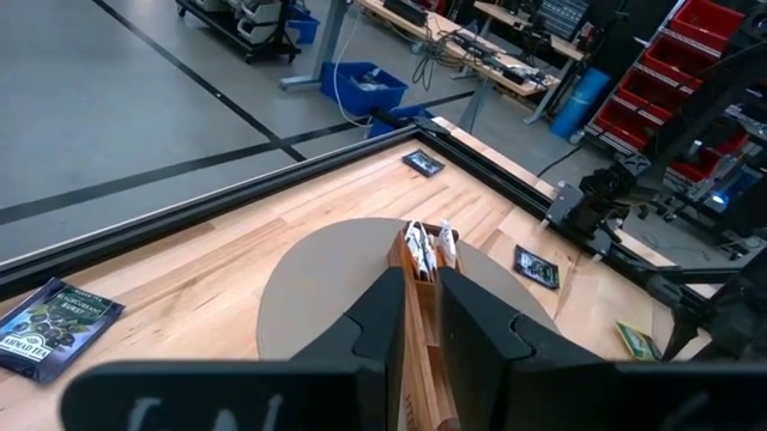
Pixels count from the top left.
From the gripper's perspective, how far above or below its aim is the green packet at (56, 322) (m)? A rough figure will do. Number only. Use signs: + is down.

0.13

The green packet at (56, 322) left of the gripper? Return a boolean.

True

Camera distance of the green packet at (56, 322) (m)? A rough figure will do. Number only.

0.30

